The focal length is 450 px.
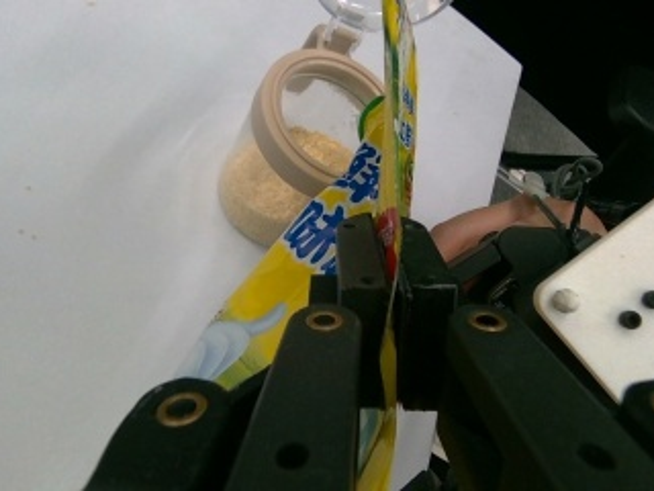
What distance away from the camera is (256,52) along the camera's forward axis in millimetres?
325

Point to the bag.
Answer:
(309, 240)

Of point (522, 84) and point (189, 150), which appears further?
point (522, 84)

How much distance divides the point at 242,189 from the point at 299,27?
174mm

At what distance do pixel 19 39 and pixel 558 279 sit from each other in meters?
0.304

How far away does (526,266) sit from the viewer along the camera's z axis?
5.96 inches

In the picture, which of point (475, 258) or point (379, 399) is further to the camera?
point (475, 258)

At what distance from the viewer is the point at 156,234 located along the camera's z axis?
253 mm

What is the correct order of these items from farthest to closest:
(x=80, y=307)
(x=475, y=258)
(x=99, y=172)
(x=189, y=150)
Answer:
(x=189, y=150)
(x=99, y=172)
(x=80, y=307)
(x=475, y=258)

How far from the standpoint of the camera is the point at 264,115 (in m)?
0.199

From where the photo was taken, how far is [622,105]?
361 millimetres

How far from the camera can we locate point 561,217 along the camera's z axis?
0.605 ft

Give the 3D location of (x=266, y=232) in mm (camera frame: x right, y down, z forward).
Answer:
(-35, -8, 261)

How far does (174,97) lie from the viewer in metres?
0.285

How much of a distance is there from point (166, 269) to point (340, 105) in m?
0.133

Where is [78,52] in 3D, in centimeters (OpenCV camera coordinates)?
(-15.0, -11.7, 26.8)

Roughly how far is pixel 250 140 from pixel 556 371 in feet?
0.680

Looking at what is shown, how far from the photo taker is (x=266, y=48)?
0.331 metres
